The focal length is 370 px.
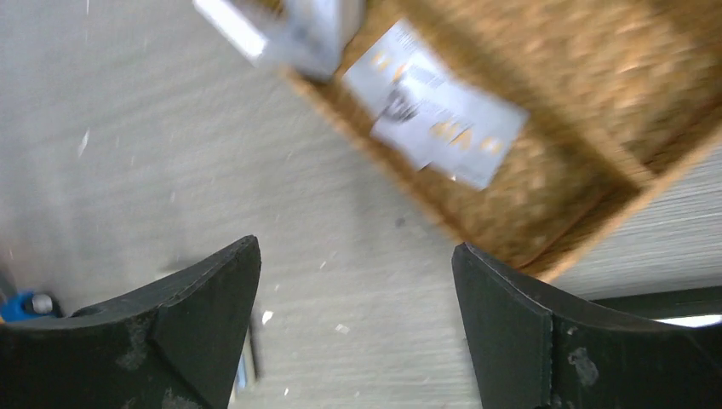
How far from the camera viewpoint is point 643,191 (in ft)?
0.56

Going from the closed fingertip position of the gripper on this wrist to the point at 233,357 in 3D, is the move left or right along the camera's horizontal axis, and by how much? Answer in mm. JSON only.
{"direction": "left", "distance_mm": 40}

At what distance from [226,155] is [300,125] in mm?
69

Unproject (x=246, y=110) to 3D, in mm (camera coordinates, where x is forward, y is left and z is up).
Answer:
(288, 92, 75)

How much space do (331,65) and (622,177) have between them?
0.616 feet

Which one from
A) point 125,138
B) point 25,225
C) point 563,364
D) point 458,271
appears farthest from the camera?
point 25,225

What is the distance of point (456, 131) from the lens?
243mm

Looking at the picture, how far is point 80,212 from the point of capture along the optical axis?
347 mm

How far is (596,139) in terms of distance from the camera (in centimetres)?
18.3

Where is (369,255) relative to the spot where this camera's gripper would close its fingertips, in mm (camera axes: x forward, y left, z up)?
(119, -7, -19)

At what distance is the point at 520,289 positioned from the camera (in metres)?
0.09

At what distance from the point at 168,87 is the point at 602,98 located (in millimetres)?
322

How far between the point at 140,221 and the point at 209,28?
0.18 m

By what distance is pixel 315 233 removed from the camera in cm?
27.9

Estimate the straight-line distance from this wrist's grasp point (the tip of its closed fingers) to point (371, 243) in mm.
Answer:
118

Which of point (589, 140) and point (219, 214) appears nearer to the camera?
point (589, 140)

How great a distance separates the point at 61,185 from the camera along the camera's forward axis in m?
0.35

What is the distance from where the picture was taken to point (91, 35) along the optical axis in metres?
0.33

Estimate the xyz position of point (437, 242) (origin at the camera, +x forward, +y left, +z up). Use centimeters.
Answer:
(25.3, -5.1, -2.5)

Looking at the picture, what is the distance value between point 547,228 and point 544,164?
4.1 centimetres

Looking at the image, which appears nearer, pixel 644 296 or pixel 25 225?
pixel 644 296

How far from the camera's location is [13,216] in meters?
0.37

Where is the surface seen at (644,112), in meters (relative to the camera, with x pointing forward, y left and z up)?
(0.211, -0.163, 0.054)

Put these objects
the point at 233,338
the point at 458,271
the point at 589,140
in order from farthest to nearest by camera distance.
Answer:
the point at 589,140, the point at 458,271, the point at 233,338

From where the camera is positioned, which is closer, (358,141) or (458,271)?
(458,271)

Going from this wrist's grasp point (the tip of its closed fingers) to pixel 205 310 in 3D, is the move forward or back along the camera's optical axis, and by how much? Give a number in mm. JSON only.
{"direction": "back", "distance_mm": 51}

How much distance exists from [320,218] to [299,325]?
8.7 cm
